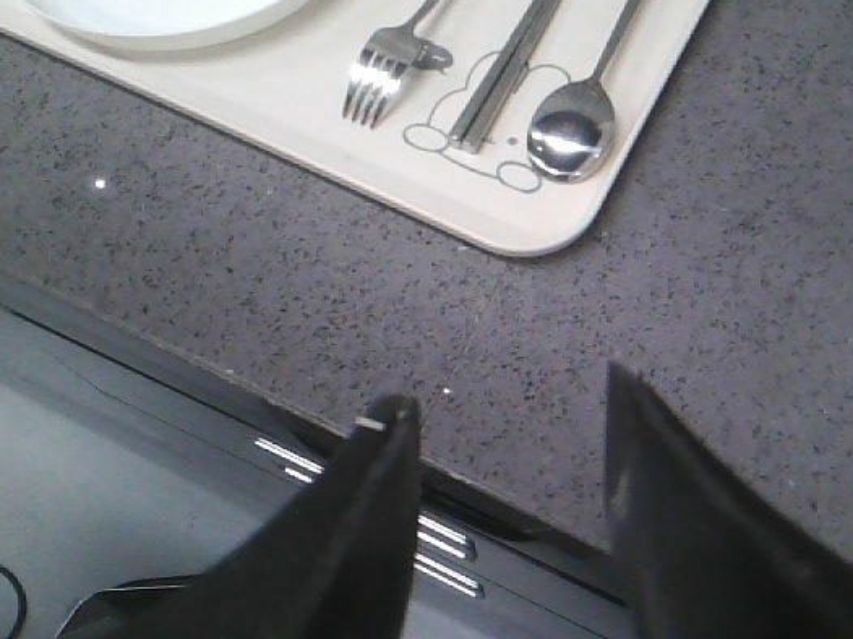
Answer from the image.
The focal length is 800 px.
(1) From which side should air be blown at the tray near (270, 86) to move it away from the photo's middle, left or right?
a) left b) right
Solution: b
(2) Which side edge of the image, right or left, would the tray near (270, 86) reach if pushed sideways along the longest route out?
a) left b) right
Solution: b
